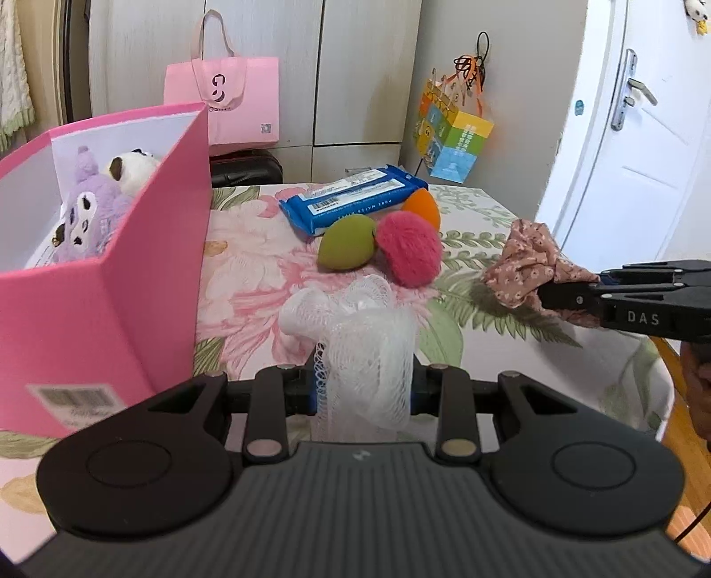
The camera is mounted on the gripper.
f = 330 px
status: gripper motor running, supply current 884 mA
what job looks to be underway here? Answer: Grippers are picking up soft items from a table, possibly to tidy them away.
I'm trying to tell which is farther from the camera, the flowered table at x=249, y=248 or the pink box at x=133, y=284. Answer: flowered table
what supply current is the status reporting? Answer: 884 mA
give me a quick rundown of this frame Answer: Two black grippers hold crumpled fabric over a floral-covered table with a box, fuzzy balls and a blue packet on it, and bags and a door behind.
From the camera's point of view, which is nearer: the pink fluffy puff at x=409, y=253 or the spot at x=182, y=325? Answer: spot at x=182, y=325
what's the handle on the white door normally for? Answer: opening and closing the door
